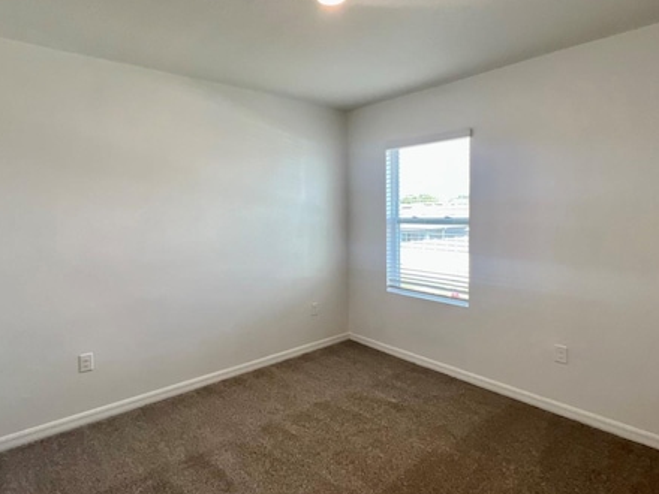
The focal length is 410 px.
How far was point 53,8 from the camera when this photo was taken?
1832 millimetres

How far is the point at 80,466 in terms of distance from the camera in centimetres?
216

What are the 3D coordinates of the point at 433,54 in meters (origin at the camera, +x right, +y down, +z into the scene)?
(0.65, -1.21, 2.53)

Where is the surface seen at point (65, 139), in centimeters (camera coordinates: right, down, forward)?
(-159, -64, 237)

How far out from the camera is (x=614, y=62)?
234 centimetres

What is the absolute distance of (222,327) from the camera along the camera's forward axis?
3.20m

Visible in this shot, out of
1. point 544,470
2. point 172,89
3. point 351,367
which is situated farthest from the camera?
point 351,367

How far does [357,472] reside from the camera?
2.14 m

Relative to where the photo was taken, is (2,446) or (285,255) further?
(285,255)

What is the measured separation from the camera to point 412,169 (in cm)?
352

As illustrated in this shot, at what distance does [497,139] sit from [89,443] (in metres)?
3.24

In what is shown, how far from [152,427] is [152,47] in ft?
7.53

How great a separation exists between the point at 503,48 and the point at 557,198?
39.0 inches

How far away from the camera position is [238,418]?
8.68 feet

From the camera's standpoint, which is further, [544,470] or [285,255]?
[285,255]

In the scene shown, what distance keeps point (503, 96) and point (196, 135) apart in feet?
7.20

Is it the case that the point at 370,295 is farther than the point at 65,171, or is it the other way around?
the point at 370,295

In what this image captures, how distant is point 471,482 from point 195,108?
2.85 metres

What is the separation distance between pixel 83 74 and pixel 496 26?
2.41 metres

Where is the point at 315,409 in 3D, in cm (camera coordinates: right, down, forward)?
(-10, 107, 276)

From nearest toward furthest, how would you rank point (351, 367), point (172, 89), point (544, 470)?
point (544, 470) < point (172, 89) < point (351, 367)

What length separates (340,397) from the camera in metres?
2.93

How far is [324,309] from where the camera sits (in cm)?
395
